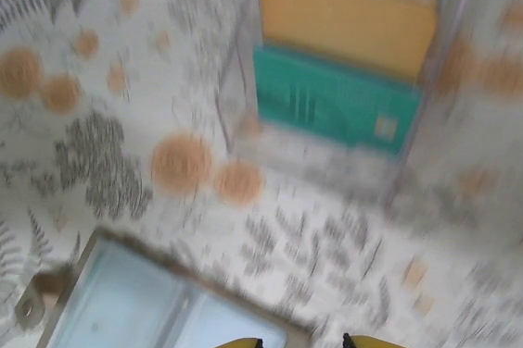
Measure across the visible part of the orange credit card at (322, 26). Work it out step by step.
True size ≈ 8.5 cm
Opposite edges: (263, 18), (431, 41)
Apparent size = √((431 - 263)² + (41 - 18)²) = 170 px
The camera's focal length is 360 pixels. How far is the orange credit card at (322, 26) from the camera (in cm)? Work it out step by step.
Depth = focal length · true size / apparent size = 360 · 8.5 / 170 = 18.0 cm
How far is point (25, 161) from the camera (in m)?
0.252
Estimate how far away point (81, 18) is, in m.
0.257
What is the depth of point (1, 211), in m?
0.251
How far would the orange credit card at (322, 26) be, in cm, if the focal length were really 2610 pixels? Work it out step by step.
Depth = focal length · true size / apparent size = 2610 · 8.5 / 170 = 130.5 cm
